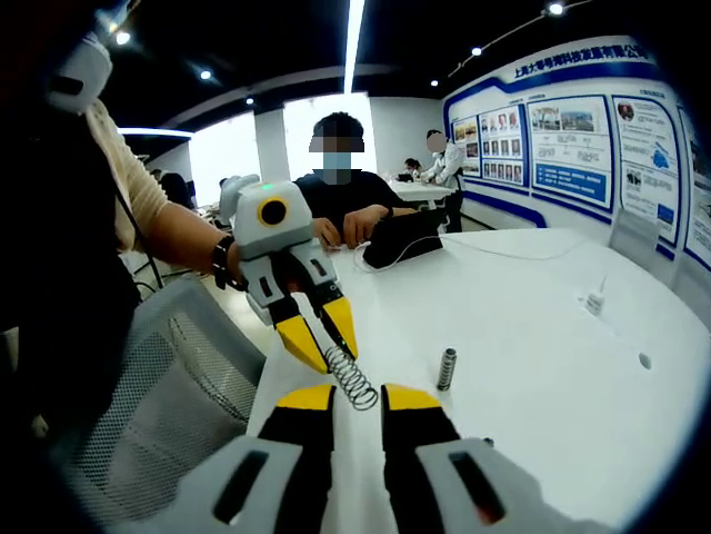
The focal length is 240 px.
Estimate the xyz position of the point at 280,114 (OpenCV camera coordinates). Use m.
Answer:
(-1.576, -3.201, 3.641)

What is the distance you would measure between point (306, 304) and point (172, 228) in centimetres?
27.4

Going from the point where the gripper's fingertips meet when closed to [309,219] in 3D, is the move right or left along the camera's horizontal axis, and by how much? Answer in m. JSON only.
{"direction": "left", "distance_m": 0.052}

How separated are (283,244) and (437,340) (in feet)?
0.777

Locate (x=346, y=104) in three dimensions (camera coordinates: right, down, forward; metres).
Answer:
(-0.269, -3.319, 3.645)

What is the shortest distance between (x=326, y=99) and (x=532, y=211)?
4064mm

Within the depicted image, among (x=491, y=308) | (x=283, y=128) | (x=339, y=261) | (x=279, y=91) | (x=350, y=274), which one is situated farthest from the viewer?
(x=283, y=128)

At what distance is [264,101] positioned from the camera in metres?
3.346

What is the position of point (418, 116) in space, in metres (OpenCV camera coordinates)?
(1.179, -3.213, 3.828)

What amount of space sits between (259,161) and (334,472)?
16.330 feet

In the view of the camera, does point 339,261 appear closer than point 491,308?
No

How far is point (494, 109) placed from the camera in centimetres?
222.9

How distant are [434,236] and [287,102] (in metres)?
4.698

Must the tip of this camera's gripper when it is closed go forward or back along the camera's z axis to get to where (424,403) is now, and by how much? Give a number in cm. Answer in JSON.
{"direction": "back", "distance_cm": 4.7}

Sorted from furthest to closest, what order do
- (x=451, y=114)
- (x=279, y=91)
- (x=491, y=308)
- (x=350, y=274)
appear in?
(x=451, y=114) > (x=279, y=91) > (x=350, y=274) > (x=491, y=308)

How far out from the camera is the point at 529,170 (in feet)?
6.672

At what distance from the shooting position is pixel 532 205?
7.042 feet

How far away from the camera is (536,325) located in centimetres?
29.2

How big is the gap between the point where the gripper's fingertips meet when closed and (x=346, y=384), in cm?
1.4

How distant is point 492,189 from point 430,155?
177.7 cm

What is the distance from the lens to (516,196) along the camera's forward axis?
2.436 metres

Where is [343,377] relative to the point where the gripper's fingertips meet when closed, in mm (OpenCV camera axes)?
(-14, 1, 9)

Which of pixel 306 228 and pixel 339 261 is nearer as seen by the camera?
pixel 306 228

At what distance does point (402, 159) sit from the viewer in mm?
4197

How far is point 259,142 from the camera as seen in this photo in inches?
151.35

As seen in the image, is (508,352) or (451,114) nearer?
(508,352)

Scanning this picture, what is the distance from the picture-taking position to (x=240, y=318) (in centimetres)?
181.6
